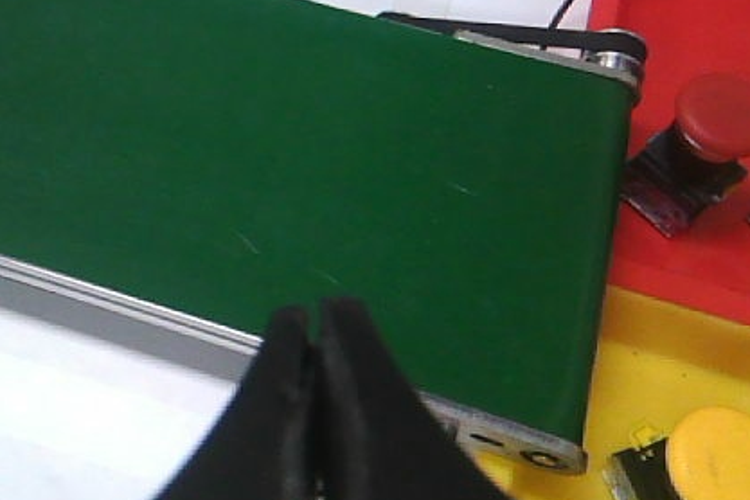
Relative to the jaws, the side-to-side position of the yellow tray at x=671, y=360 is 14.6 cm to the right.
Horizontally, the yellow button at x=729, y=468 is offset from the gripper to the right.
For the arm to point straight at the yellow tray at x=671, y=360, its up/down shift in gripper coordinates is 14.9 cm down.
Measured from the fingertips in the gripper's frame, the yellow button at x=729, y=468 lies 12.8 cm to the right, 12.6 cm down and 12.9 cm forward.
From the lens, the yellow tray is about 37.2 cm away.
